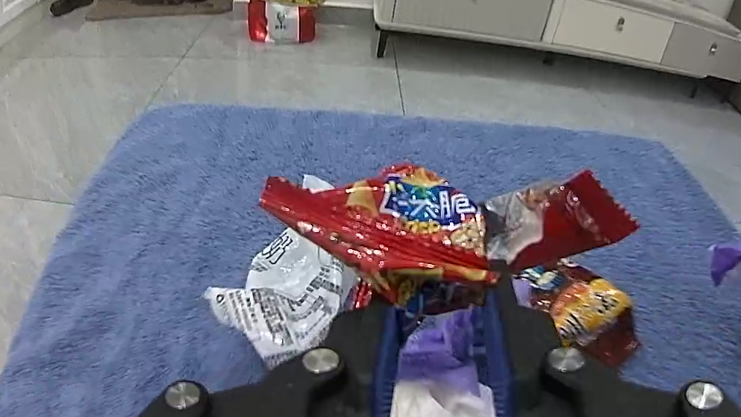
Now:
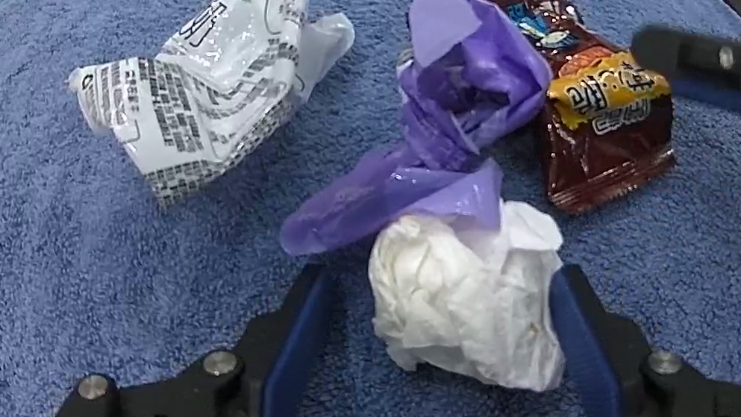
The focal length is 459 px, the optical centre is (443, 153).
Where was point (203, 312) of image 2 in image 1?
out of view
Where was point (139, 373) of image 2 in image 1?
out of view
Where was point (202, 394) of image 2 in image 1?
on the gripper
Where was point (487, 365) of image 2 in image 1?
out of view
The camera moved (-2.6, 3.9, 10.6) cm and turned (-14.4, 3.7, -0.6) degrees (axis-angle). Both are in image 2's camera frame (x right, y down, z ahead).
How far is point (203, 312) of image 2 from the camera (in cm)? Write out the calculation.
Match in image 1: out of view, so can't triangulate
Estimated depth: about 10.3 cm
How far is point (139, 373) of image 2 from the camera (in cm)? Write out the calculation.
Match in image 1: out of view, so can't triangulate
Estimated depth: about 8.8 cm
